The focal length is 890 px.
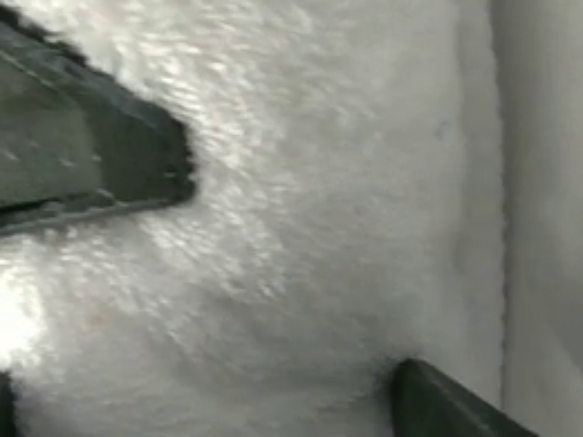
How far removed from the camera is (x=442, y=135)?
0.14 m

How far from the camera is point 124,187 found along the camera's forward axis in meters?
0.12

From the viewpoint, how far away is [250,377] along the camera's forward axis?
0.442ft

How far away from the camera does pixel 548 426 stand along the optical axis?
0.17 metres

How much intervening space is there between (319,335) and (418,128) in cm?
3.4

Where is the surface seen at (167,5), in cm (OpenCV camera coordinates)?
(-1.7, -2.8, 11.7)

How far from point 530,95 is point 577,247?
0.03 metres

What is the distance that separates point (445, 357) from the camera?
0.15 metres

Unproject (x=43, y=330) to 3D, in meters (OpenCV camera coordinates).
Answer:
(-0.038, 0.017, 0.133)

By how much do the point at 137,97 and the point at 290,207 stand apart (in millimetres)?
27

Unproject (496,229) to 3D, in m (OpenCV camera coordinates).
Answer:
(0.036, 0.002, 0.158)

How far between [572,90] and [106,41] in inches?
2.77

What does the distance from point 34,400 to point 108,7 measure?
62 millimetres

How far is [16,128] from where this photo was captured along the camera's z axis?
12.5 centimetres

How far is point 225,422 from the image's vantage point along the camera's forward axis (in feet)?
0.45

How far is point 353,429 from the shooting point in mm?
142

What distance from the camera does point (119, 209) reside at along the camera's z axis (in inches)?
4.90
